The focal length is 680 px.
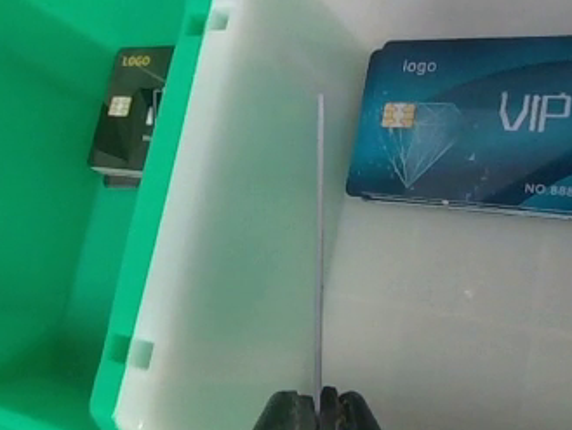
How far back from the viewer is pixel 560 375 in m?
0.189

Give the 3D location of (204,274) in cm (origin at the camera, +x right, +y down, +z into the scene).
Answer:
(-2.1, 1.5, 17.4)

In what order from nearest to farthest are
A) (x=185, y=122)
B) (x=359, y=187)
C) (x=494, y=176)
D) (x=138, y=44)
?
1. (x=185, y=122)
2. (x=494, y=176)
3. (x=359, y=187)
4. (x=138, y=44)

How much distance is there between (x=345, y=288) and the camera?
0.228 meters

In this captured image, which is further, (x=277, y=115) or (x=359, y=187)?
(x=359, y=187)

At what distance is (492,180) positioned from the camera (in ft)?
0.658

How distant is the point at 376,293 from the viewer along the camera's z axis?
0.222 meters

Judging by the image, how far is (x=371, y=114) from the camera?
0.740ft

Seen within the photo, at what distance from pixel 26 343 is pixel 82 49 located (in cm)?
12.2

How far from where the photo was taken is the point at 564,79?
19.6 cm

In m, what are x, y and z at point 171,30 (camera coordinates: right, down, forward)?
(-0.045, -0.072, 0.265)

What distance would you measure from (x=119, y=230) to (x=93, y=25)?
85 millimetres

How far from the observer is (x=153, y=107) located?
0.902ft

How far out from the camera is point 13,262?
10.51 inches

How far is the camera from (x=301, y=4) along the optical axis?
198 mm

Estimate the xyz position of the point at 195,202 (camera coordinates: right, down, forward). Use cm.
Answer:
(-2.3, -0.3, 17.1)

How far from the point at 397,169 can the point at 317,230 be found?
1.27 inches

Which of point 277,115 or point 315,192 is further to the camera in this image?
point 315,192

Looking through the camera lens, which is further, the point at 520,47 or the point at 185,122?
the point at 520,47

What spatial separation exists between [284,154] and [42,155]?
4.82 inches

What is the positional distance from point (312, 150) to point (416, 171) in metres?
0.034

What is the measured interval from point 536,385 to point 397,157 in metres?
0.080

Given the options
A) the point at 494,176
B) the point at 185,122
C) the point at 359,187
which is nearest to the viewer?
the point at 185,122
